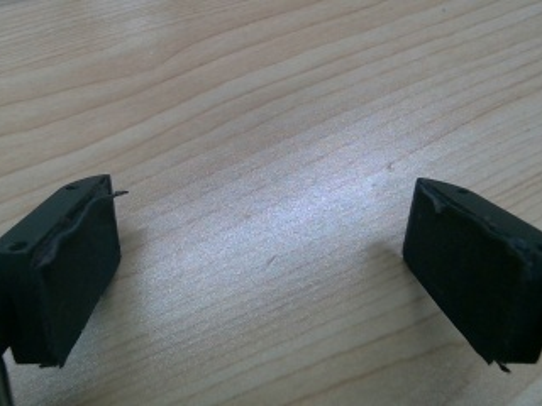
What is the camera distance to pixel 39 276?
0.06 m

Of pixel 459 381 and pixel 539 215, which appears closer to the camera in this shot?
pixel 459 381

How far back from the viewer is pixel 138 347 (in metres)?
0.09

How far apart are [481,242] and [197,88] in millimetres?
98

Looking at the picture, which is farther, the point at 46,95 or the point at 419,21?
the point at 419,21

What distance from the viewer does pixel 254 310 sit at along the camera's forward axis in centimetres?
9.8

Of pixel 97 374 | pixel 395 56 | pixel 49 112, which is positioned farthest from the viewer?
pixel 395 56

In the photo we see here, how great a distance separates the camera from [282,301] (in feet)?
0.33

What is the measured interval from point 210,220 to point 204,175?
16 millimetres

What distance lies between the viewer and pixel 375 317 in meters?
0.10

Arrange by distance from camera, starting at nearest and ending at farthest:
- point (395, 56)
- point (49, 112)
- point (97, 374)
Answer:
point (97, 374) → point (49, 112) → point (395, 56)

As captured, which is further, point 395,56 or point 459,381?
point 395,56

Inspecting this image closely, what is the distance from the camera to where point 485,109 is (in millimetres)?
138

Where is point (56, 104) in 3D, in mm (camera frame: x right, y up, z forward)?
(-73, 34, 118)

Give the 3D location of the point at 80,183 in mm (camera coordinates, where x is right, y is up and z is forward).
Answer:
(-43, 4, 80)

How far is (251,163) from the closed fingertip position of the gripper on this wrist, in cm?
1.7

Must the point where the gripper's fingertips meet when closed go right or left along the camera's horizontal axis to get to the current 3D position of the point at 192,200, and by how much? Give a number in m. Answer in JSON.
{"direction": "left", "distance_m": 0.024}

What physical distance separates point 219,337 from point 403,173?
0.253ft

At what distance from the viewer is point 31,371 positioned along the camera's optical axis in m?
0.09

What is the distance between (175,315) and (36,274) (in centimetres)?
4.4

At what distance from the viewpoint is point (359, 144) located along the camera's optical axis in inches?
4.94

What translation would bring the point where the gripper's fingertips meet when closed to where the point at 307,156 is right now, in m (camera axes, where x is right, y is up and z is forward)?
(0.012, 0.017, 0.009)

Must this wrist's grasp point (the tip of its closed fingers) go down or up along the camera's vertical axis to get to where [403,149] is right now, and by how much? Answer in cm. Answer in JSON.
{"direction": "up", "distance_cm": 2.0}

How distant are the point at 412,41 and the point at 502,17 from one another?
0.145 feet

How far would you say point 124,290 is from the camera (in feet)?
0.32

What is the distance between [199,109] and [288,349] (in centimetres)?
8.1

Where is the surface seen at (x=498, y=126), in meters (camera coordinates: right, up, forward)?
(0.079, 0.027, 0.136)
